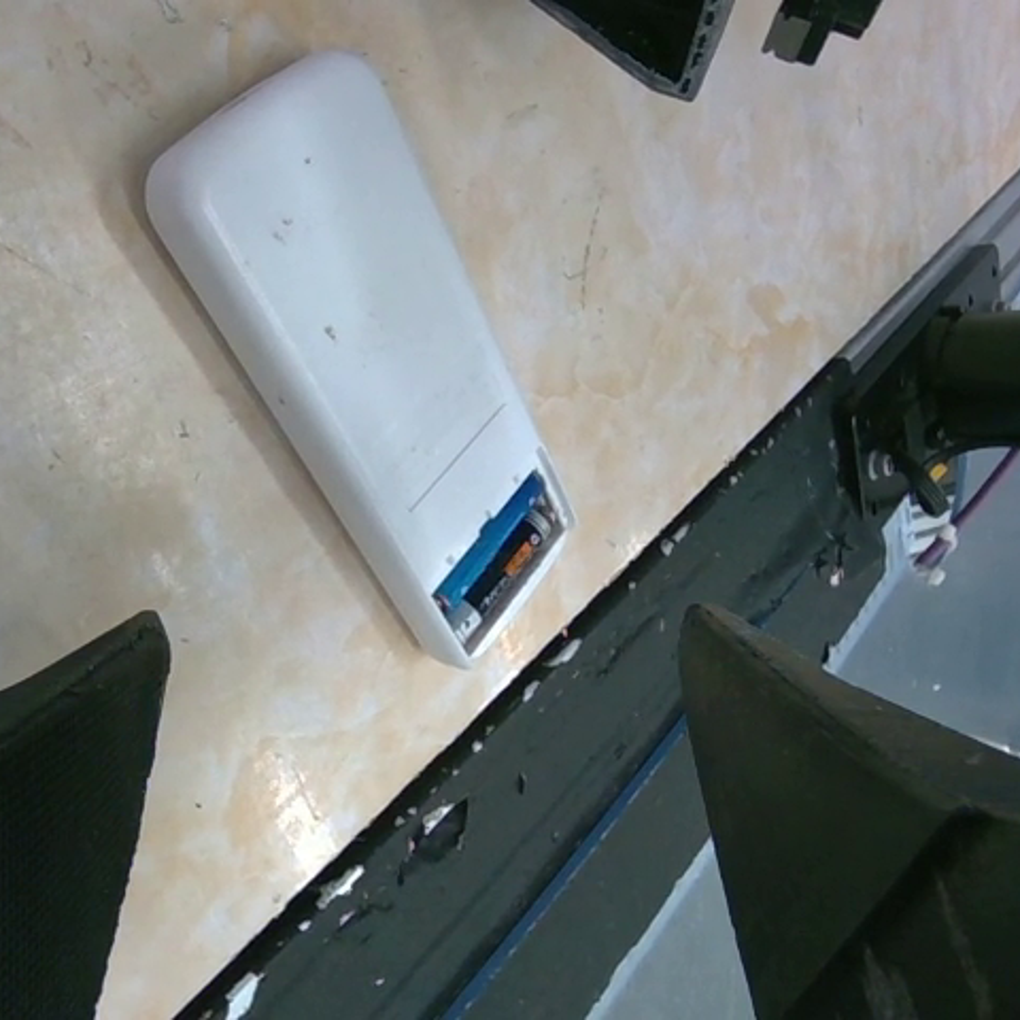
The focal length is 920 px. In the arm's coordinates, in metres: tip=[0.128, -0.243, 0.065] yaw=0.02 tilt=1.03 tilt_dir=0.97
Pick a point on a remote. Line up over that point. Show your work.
Remote: pixel (355, 341)
Going straight down, the gripper lands at: (240, 584)
Offset right in the image ≈ 0.014 m
Offset up in the image ≈ 0.049 m
Image right, in the arm's axes = (cos(yaw), sin(yaw)) = (cos(0.02), sin(0.02)) = (1.000, 0.020)
Image up, in the arm's axes = (-sin(yaw), cos(yaw)) = (-0.020, 1.000)
Move = offset right × image right + offset up × image up = 0.014 × (1.000, 0.020) + 0.049 × (-0.020, 1.000) = (0.013, 0.049) m
New position = tip + move = (0.128, -0.243) + (0.013, 0.049) = (0.141, -0.194) m
Distance to move = √(0.013² + 0.049²) = 0.051 m
Lined up to begin with (within 0.02 m)? 0.051 ≥ 0.02, so no
